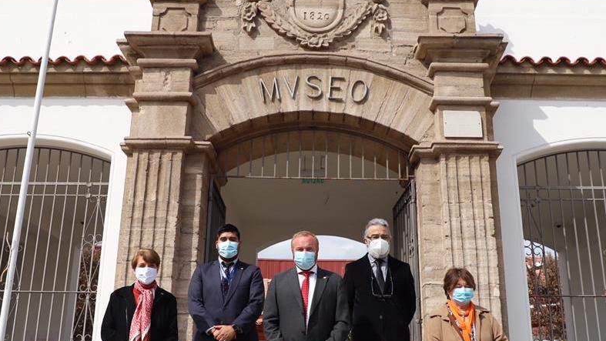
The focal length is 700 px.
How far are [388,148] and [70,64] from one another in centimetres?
350

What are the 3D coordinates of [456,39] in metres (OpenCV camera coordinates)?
(1.54, -1.32, 6.93)

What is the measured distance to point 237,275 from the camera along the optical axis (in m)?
5.34

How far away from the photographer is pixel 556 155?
7.64 m

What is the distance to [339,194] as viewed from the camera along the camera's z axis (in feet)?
33.8

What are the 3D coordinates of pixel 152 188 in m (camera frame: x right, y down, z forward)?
(-1.40, 0.17, 6.57)

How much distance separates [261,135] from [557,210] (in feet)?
18.6

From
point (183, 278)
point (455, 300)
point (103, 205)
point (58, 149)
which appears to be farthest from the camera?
point (103, 205)

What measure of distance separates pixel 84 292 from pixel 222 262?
92.6 inches

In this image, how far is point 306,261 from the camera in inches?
201

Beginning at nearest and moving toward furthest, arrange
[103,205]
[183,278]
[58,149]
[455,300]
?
[455,300], [183,278], [58,149], [103,205]

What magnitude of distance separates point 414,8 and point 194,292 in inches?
157

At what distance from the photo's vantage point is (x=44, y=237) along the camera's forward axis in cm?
1189

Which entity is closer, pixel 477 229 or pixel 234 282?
pixel 234 282

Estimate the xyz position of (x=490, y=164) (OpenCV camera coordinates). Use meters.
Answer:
(1.84, -0.06, 6.79)

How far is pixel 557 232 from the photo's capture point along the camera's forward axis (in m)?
11.4

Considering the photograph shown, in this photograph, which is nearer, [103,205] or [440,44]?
[440,44]

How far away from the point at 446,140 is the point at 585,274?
19.4 ft

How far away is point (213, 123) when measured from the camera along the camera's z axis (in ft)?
22.8

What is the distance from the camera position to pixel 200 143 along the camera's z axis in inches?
266

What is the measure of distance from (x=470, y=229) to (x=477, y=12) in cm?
372

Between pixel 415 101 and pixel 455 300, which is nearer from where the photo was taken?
pixel 455 300

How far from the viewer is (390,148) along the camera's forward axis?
738 cm
